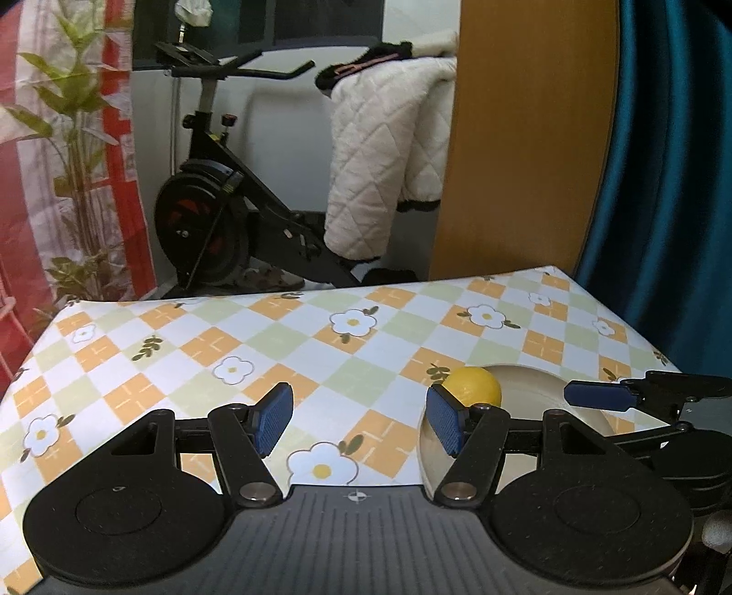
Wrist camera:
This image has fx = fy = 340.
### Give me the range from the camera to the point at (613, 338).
40.1cm.

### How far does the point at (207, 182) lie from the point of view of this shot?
101.1cm.

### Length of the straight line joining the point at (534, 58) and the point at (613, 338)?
48.5cm.

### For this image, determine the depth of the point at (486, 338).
39.8cm.

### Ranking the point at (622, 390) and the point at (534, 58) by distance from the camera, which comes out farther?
The point at (534, 58).

